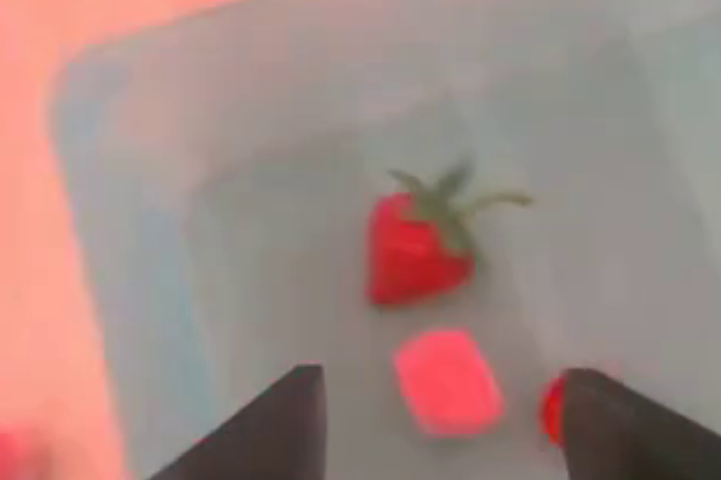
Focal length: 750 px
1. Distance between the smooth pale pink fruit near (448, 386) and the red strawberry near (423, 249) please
1.5 inches.
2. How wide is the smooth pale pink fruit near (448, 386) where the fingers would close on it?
1.0 inches.
